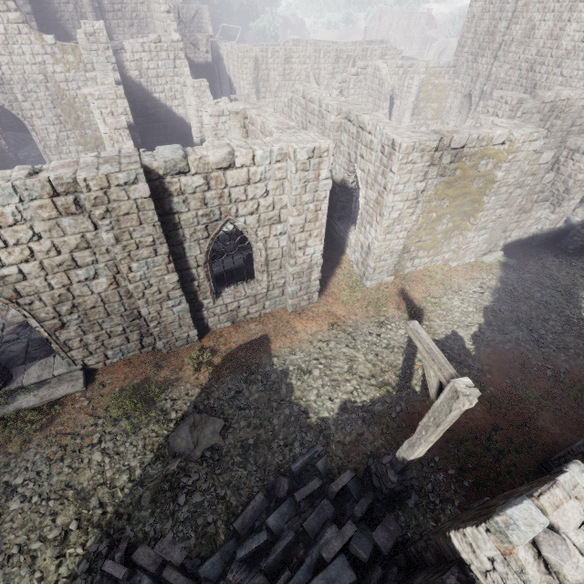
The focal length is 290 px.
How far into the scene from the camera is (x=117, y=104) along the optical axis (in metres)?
13.3

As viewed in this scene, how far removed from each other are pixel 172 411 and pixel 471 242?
46.0ft

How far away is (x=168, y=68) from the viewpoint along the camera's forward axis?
21125mm

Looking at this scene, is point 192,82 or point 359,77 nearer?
point 192,82

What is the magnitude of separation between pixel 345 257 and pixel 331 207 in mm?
2904

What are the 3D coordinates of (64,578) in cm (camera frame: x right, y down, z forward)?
(-483, 607, 620)

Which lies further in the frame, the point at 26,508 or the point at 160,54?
the point at 160,54

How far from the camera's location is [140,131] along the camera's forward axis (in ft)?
74.9

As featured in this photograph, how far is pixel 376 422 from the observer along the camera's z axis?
8641 millimetres

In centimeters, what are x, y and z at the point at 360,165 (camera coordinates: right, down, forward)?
(285, -523, 1209)

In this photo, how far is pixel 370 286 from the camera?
517 inches

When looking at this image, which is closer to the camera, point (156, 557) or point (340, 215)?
point (156, 557)

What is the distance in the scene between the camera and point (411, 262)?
44.2 ft

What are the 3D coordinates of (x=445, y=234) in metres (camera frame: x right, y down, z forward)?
(6.81, -2.57, 12.93)

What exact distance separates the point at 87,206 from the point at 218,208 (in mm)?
3083

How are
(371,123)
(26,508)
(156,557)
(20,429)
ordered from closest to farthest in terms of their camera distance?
(156,557), (26,508), (20,429), (371,123)

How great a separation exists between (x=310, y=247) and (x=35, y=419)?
9.95m

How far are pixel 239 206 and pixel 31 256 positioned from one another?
5.22 metres

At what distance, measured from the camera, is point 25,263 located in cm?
705

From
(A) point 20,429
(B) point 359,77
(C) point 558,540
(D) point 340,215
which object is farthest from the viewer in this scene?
(B) point 359,77

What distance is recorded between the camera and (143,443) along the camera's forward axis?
26.9 ft

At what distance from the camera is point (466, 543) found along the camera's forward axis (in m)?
4.00

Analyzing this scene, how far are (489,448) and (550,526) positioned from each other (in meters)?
5.24
